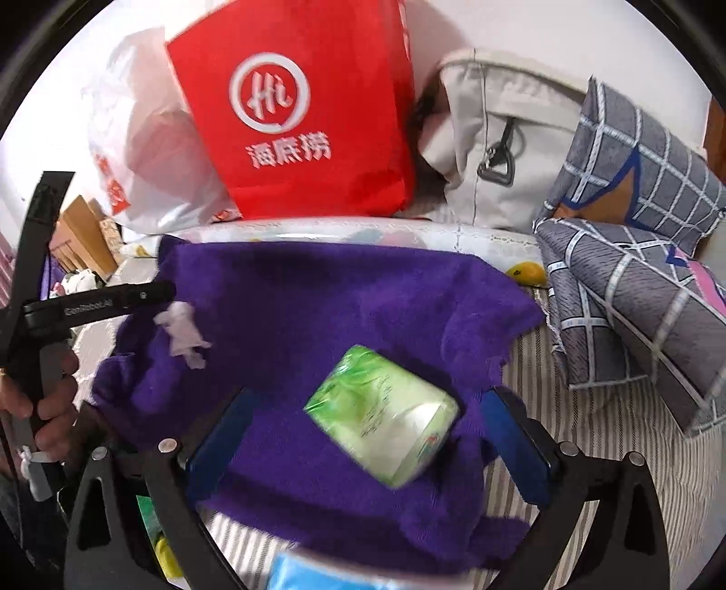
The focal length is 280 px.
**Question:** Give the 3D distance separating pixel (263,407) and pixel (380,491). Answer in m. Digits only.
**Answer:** 0.100

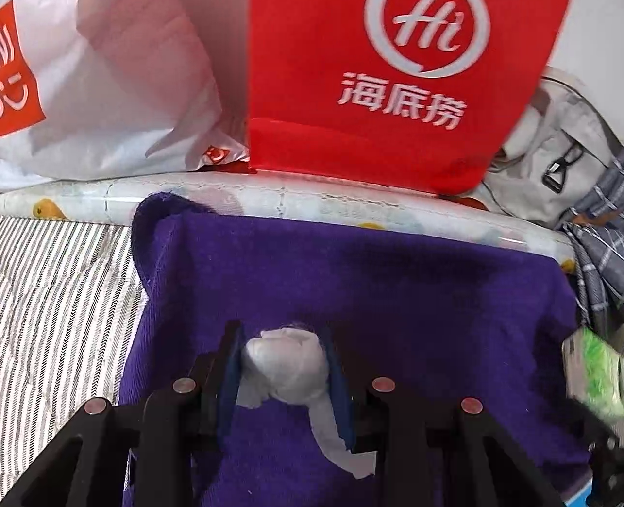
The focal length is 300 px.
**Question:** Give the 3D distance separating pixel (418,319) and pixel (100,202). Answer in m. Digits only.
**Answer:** 0.241

